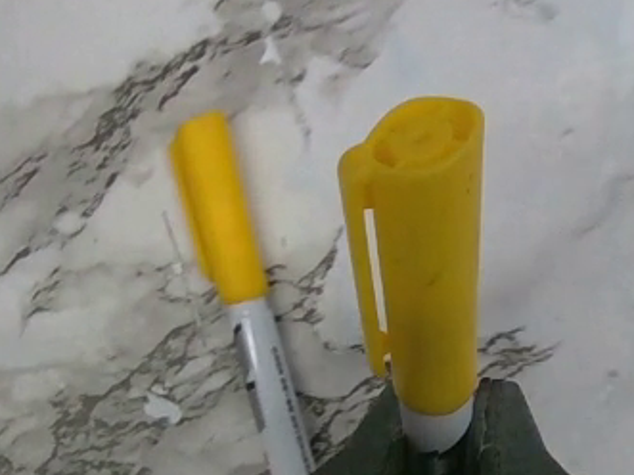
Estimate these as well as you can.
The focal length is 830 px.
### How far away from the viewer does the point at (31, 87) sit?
I'd say 205 millimetres.

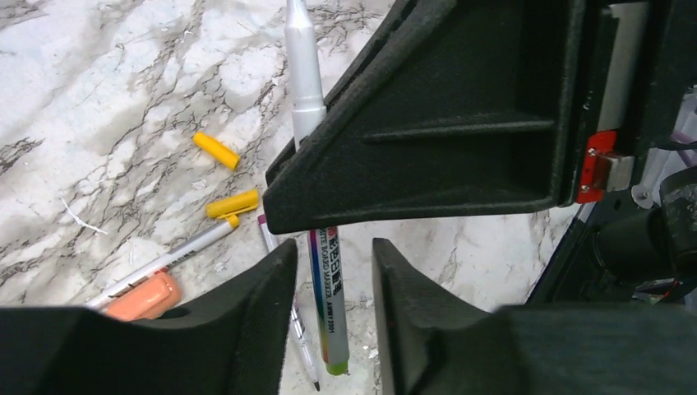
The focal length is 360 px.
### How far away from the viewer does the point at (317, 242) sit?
I'd say 117 millimetres.

